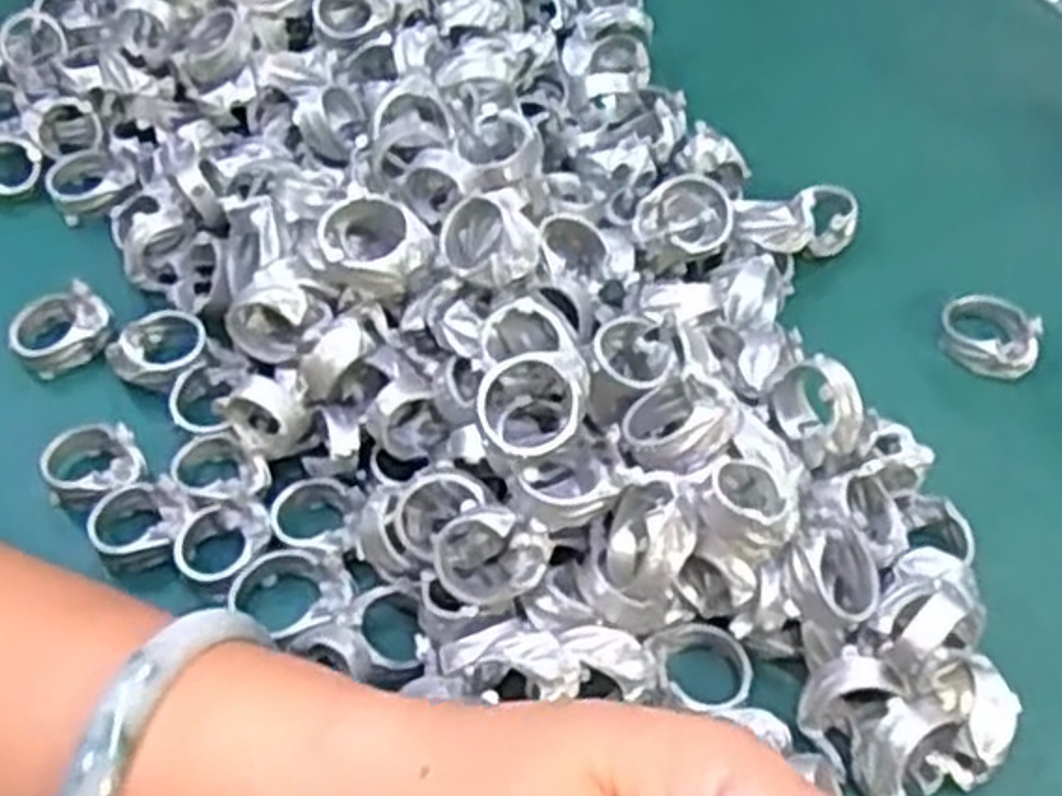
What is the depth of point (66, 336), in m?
0.365
